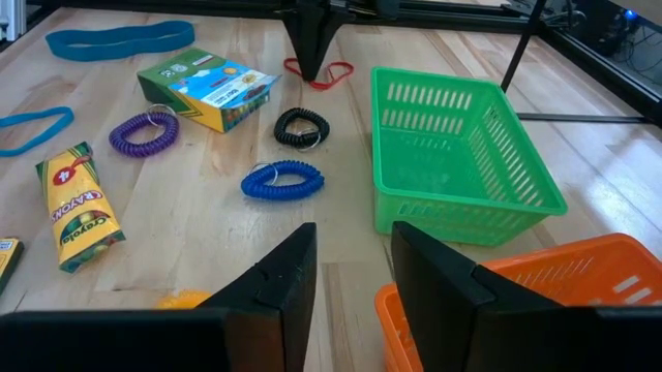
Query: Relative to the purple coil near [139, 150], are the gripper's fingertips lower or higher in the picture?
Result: lower
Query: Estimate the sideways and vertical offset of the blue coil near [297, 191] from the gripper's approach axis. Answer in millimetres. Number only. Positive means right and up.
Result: (-35, -36)
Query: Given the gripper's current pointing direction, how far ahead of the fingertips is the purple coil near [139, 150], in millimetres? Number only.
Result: 160
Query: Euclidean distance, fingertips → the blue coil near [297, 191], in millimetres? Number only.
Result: 143
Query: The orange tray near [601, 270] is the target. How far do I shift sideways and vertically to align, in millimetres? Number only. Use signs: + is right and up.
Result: (142, -56)
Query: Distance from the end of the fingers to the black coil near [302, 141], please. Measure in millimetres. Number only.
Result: 191
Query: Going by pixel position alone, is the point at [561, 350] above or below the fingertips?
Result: below
